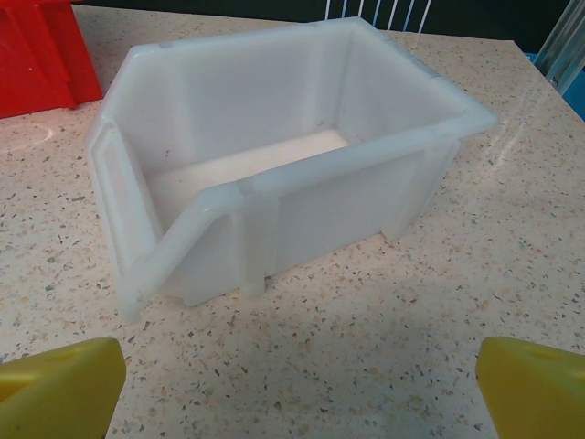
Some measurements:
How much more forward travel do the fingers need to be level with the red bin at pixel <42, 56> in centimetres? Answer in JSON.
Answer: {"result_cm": 19.2}
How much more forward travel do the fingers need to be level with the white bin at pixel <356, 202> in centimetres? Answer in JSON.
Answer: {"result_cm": 8.9}
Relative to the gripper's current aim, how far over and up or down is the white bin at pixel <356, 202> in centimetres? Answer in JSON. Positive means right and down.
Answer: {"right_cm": 2.8, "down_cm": -0.6}
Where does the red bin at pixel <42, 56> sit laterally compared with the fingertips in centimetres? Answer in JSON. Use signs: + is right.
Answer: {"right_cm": -17.0}
